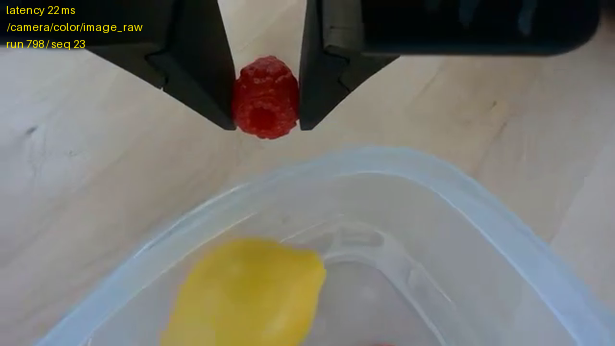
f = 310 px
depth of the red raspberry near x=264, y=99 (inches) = 3.5
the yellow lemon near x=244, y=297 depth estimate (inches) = 4.3
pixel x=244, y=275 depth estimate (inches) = 4.5
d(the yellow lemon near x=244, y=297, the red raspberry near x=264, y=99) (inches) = 2.7
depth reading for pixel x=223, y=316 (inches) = 4.2
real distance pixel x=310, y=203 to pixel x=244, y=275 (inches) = 2.0
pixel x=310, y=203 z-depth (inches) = 6.0
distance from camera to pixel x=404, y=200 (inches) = 6.1
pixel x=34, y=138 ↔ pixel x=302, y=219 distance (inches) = 5.6
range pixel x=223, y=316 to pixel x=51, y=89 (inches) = 6.1
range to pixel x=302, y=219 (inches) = 5.8
